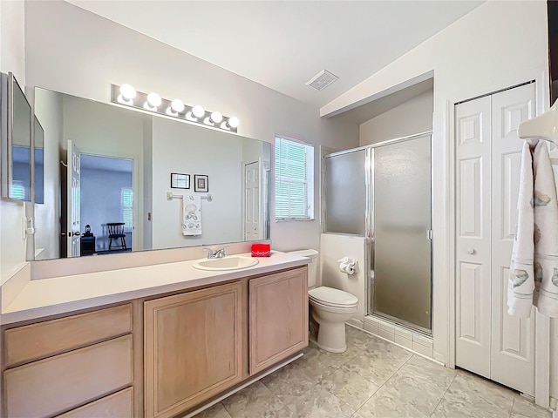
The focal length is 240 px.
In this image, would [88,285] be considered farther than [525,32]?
No

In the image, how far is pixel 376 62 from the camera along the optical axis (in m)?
2.23

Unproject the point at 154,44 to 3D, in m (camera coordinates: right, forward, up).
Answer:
(-0.89, 1.74, 1.17)

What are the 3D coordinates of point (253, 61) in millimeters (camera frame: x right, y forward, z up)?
(-215, 2043, 1238)

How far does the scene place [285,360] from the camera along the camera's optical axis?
1.98 m

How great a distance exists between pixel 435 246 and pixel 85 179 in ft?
8.48

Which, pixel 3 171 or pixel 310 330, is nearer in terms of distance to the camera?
pixel 3 171

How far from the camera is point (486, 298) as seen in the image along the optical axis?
175cm

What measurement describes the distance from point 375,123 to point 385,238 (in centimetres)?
178

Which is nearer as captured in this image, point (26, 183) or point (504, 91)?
point (26, 183)

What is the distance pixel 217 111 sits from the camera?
2.07m

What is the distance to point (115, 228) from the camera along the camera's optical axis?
1589mm

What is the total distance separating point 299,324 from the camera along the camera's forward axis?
1.94m

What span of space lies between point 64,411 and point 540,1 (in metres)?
3.37

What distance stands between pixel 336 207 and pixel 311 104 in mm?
1231

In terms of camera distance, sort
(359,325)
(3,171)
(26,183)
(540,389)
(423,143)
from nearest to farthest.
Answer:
(3,171), (26,183), (540,389), (423,143), (359,325)

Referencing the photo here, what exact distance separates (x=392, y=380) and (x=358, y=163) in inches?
77.7

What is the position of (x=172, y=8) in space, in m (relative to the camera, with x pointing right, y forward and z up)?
(-0.67, 1.53, 1.26)

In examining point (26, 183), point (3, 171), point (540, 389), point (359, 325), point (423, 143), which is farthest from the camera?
point (359, 325)

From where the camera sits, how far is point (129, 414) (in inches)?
46.2

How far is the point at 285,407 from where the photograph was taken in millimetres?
1537

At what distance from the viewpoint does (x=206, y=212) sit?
6.66ft

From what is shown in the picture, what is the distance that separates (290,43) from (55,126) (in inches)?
66.4
